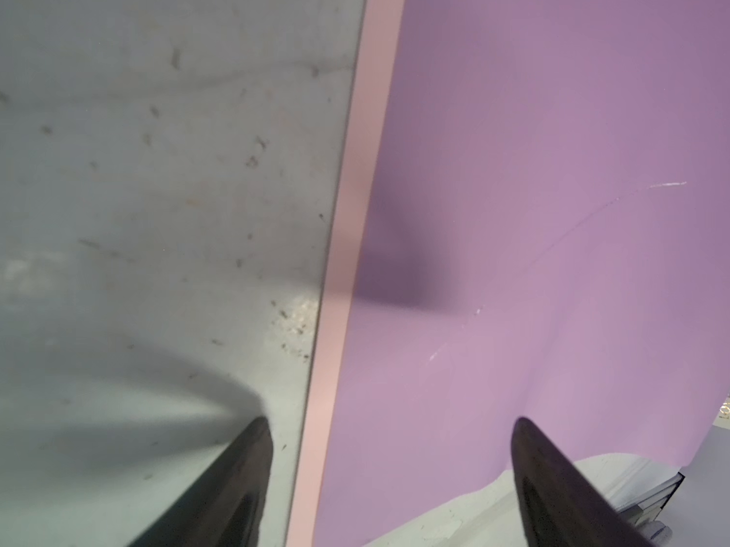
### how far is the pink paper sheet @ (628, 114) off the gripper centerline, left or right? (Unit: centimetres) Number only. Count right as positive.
+8

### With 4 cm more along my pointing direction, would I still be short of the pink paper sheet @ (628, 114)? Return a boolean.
True

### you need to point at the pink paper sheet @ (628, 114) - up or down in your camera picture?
up

